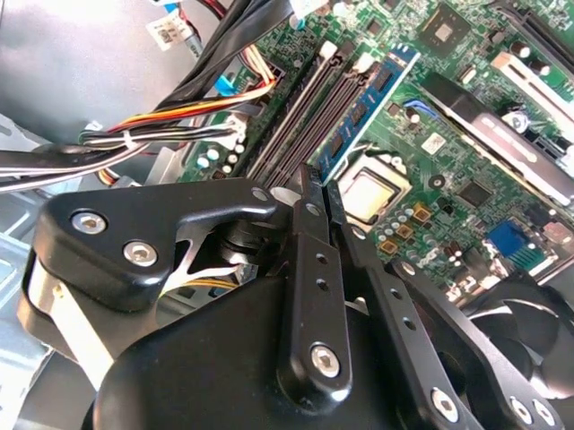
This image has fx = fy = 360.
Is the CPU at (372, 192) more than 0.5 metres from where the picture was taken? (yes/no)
No
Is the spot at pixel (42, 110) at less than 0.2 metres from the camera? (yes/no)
No
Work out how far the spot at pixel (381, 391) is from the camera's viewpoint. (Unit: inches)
2.9 inches
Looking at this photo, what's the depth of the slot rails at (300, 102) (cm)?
21.6 centimetres
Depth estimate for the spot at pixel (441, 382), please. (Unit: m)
0.072 metres
